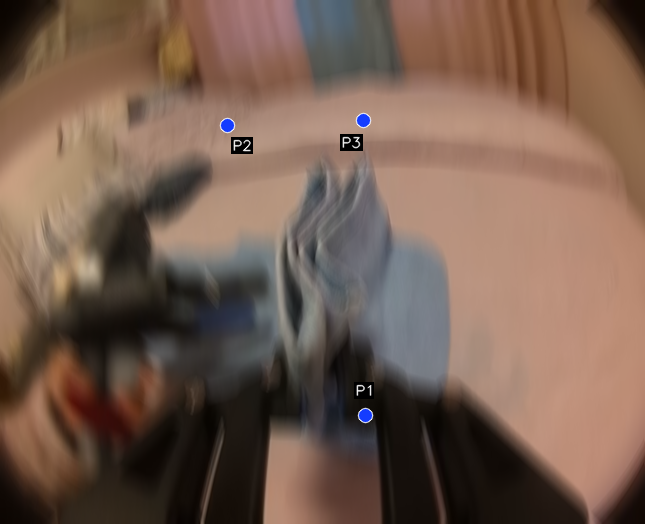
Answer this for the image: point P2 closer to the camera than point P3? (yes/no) No.
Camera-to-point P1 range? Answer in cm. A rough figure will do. 7
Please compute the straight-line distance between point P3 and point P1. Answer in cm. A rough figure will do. 65
